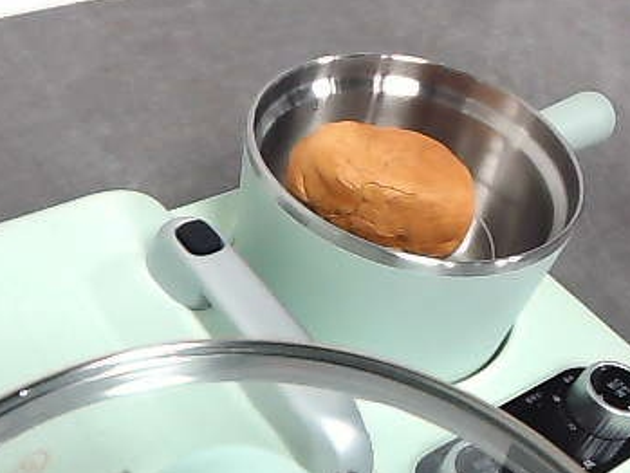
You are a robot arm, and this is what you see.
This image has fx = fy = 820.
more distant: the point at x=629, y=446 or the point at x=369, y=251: the point at x=629, y=446
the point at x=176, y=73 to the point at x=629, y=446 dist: 0.432 metres
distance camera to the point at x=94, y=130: 0.584 metres
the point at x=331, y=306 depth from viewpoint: 0.364 metres
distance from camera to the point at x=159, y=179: 0.559 metres
